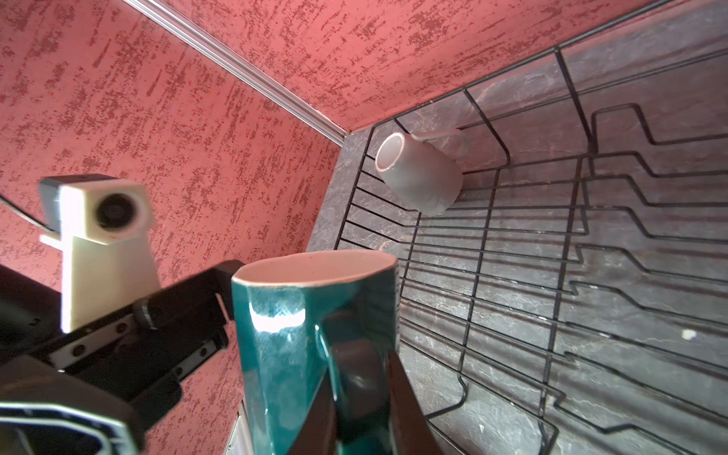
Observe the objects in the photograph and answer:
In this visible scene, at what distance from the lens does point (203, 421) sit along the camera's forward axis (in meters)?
0.659

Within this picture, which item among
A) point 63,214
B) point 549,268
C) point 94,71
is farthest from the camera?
point 94,71

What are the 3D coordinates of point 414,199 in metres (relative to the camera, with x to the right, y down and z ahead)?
(0.074, -0.027, 0.345)

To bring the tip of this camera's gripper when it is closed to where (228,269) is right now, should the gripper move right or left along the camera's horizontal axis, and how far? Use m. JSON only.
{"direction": "left", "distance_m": 0.104}

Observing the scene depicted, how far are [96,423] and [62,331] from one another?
0.322 feet

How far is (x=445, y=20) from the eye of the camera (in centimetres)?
36.2

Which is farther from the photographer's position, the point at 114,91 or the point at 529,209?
the point at 114,91

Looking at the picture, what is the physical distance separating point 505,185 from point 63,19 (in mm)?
818

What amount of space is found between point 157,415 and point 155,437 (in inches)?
27.00

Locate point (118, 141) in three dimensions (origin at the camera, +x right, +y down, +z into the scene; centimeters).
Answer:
(-50.4, -15.5, 53.4)

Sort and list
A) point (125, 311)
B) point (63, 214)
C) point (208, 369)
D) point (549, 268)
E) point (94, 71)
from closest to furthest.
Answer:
point (63, 214), point (125, 311), point (549, 268), point (94, 71), point (208, 369)

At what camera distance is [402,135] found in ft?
1.031

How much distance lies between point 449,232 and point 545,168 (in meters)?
0.133

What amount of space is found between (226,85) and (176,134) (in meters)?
0.165

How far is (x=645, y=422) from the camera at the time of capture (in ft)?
0.606

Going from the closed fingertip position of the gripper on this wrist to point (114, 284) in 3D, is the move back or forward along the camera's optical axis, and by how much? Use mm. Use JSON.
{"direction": "forward", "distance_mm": 65}

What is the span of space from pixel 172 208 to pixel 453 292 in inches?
24.56

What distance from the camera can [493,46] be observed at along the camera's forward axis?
0.376 m

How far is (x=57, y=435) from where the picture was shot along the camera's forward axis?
110 mm

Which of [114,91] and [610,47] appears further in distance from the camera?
[114,91]

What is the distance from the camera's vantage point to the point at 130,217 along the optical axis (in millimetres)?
158

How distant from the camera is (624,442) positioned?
0.620ft

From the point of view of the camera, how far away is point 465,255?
337mm

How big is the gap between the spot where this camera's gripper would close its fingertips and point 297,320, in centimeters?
2.7

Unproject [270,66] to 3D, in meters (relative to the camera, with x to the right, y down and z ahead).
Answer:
(-0.213, -0.349, 0.616)

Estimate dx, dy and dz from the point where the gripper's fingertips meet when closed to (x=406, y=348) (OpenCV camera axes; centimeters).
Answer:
(6.7, 11.7, 26.5)

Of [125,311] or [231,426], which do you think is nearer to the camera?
[125,311]
